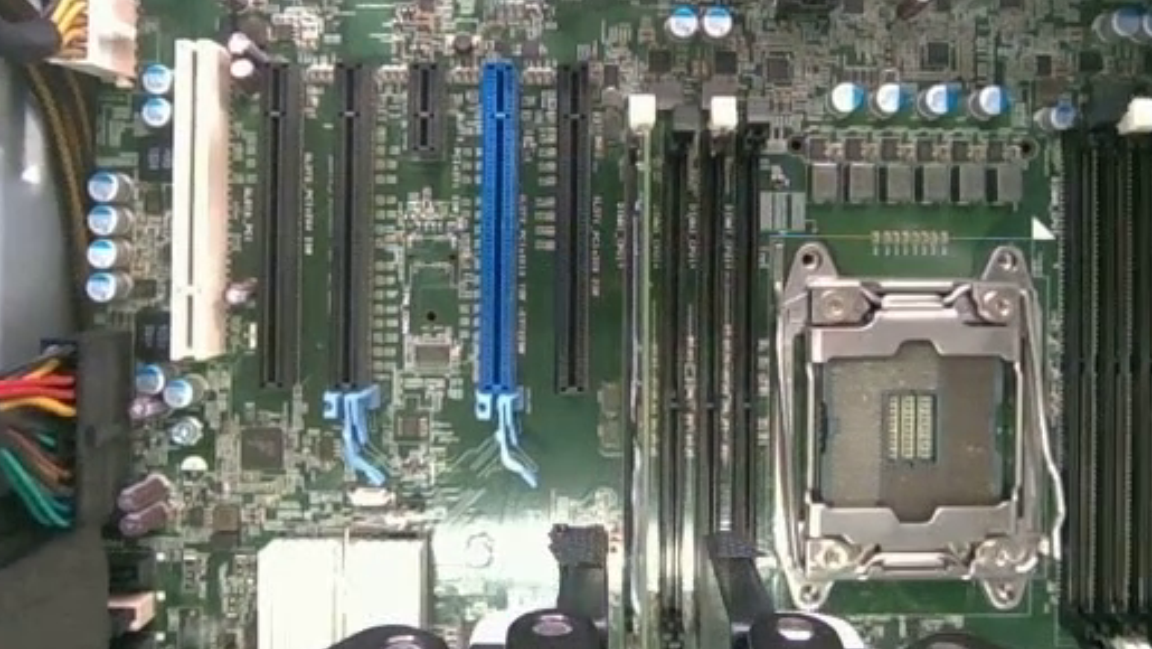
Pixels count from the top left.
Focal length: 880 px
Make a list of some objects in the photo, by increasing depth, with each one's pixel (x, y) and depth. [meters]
- white PCI slot: [200, 146]; 0.234 m
- blue PCIe slot: [499, 397]; 0.237 m
- black PCIe slot: [350, 356]; 0.238 m
- black PCIe slot: [282, 97]; 0.239 m
- blue capacitor: [150, 379]; 0.239 m
- blue capacitor: [104, 287]; 0.239 m
- blue capacitor: [104, 254]; 0.239 m
- blue capacitor: [104, 186]; 0.239 m
- blue capacitor: [155, 113]; 0.240 m
- blue capacitor: [157, 79]; 0.240 m
- black PCIe slot: [750, 142]; 0.241 m
- blue capacitor: [716, 21]; 0.242 m
- blue capacitor: [683, 23]; 0.243 m
- black RAM slot: [426, 128]; 0.244 m
- black PCIe slot: [712, 160]; 0.247 m
- black PCIe slot: [573, 265]; 0.247 m

